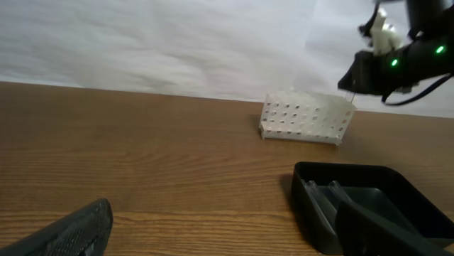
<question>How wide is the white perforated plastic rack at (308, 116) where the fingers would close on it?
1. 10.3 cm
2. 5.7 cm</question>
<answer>1</answer>
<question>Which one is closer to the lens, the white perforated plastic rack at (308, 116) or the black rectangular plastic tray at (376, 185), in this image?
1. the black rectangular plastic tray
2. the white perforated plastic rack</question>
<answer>1</answer>
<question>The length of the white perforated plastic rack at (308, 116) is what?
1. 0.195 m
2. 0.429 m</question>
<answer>1</answer>
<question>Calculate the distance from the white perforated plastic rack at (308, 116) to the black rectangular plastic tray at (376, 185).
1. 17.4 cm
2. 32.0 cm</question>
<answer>1</answer>
